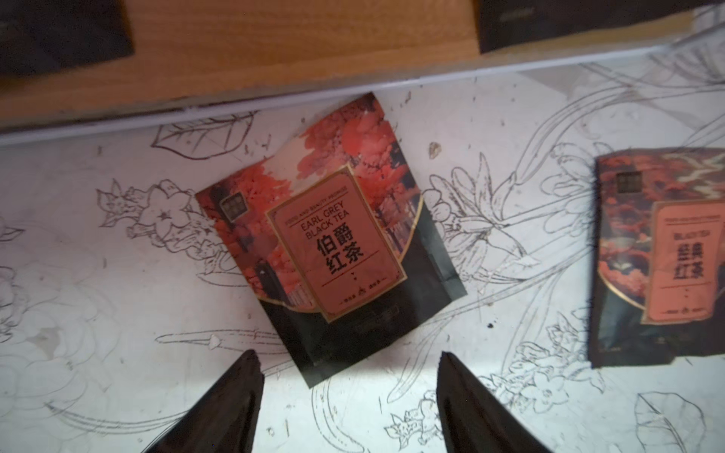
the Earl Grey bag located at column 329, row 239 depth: 102 mm
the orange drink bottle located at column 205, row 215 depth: can't see any orange drink bottle
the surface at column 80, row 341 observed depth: 104 mm
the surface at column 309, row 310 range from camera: 106 mm
